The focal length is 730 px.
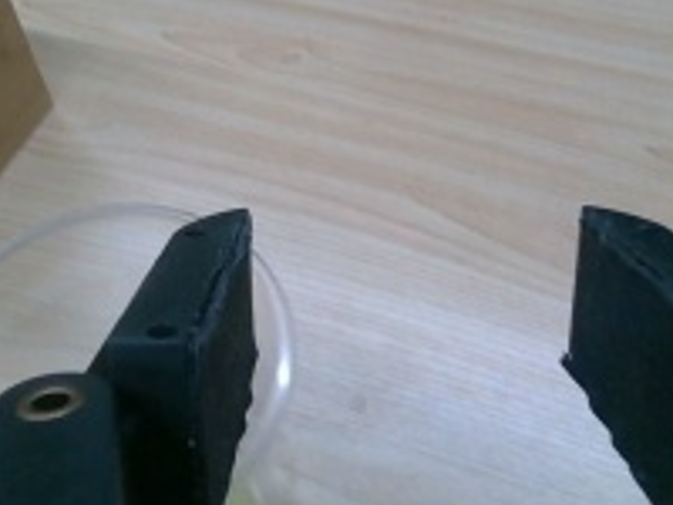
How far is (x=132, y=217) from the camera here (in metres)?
0.271

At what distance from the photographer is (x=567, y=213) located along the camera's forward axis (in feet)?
0.893

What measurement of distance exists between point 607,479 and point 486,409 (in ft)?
0.130

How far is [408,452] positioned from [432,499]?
0.015 metres

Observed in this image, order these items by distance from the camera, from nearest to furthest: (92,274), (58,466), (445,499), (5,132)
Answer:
(58,466)
(445,499)
(92,274)
(5,132)

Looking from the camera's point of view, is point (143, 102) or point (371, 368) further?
point (143, 102)

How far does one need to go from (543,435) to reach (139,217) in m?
0.159

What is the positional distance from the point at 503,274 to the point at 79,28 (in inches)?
8.87

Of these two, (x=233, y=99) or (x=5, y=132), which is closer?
(x=5, y=132)

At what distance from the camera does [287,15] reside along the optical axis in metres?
0.343

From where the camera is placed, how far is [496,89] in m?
0.312

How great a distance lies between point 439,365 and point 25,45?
196 millimetres

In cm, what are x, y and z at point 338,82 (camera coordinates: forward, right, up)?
(31.5, 0.1, 7.4)

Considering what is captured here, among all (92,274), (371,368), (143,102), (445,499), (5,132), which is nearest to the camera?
(445,499)

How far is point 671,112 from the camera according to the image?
0.997ft

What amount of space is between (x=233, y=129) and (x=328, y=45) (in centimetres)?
6.6

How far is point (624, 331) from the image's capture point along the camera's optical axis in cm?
8.6

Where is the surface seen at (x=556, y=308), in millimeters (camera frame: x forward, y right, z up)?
(249, 75, -19)

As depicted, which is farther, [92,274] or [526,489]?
[92,274]

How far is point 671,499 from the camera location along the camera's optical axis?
0.077 meters

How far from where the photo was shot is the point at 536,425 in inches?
8.87

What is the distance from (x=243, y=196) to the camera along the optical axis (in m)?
0.277

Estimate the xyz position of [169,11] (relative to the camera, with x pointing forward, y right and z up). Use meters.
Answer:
(0.345, -0.079, 0.115)
